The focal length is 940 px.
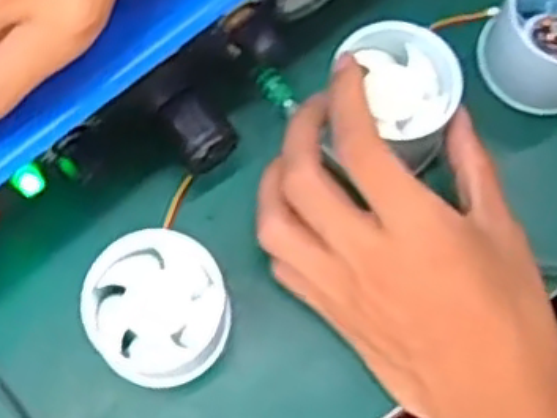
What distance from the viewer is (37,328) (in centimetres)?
39.6

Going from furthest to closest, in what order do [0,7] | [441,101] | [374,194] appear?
[441,101]
[374,194]
[0,7]

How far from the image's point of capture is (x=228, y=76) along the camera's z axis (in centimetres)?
41.0

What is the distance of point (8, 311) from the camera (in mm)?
395

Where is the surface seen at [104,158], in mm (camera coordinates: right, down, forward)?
(-76, -22, 408)

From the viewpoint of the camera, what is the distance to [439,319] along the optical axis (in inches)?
13.54

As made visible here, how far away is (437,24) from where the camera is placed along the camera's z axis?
434mm

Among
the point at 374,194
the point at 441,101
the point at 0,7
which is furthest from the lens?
the point at 441,101

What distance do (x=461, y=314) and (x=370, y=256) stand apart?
38mm

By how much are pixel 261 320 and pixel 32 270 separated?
0.100 meters

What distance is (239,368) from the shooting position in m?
0.400

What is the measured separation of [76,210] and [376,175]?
0.139 m

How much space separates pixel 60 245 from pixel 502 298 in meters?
0.185

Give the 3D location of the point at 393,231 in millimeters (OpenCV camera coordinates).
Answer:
(42, 8, 343)

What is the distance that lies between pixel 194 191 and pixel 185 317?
68mm

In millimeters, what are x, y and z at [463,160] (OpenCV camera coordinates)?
(75, -20, 382)

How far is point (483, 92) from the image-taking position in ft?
1.404

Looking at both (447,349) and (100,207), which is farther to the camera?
(100,207)

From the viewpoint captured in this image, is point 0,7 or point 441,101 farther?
point 441,101

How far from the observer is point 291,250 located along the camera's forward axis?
14.35 inches

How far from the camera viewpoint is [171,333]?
362 millimetres

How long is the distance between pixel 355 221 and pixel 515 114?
12.2cm

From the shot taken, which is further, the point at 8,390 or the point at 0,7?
the point at 8,390
